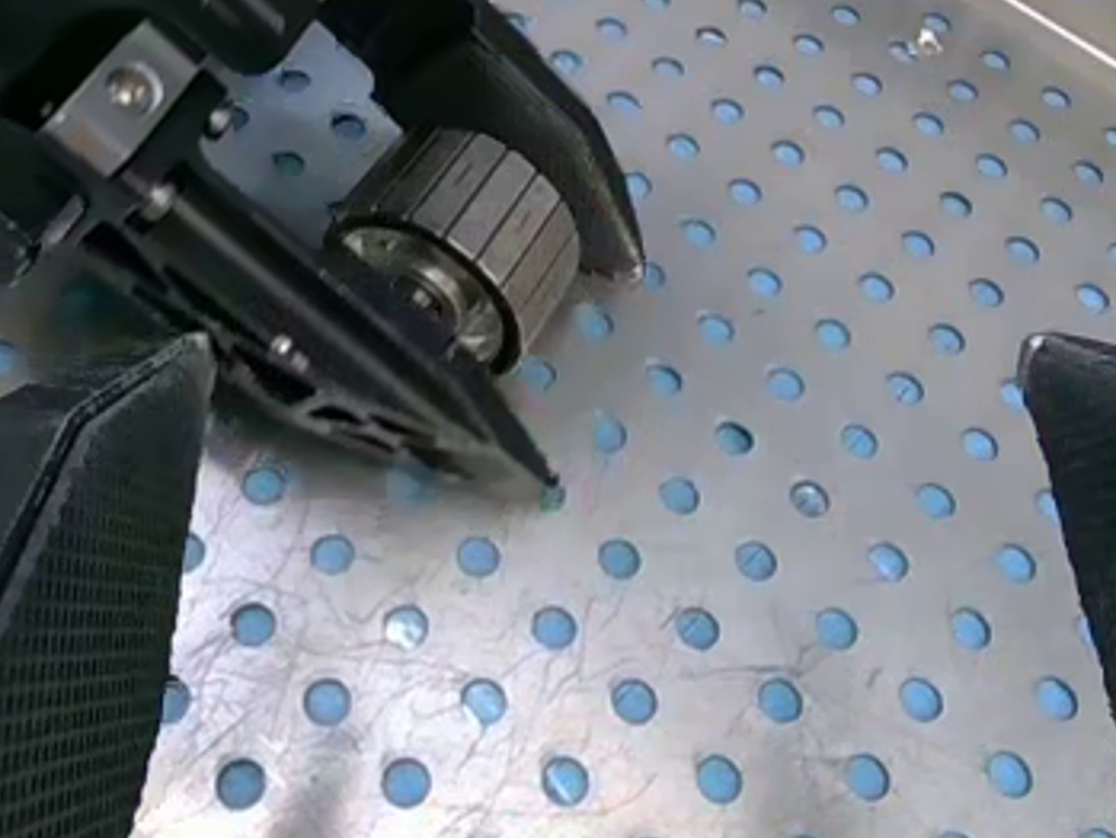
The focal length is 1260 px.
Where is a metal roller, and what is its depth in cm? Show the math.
Pixel: (458, 219)
Edges: (381, 161), (555, 306)
Apparent span = √((555 - 381)² + (306 - 161)²) = 226 px
Actual span ≈ 3.5 cm
Depth = focal length · actual span / apparent span = 1260 · 3.5 / 226 = 19.5 cm
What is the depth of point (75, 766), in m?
0.07
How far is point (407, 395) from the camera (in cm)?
16.7
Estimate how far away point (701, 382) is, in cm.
20.7
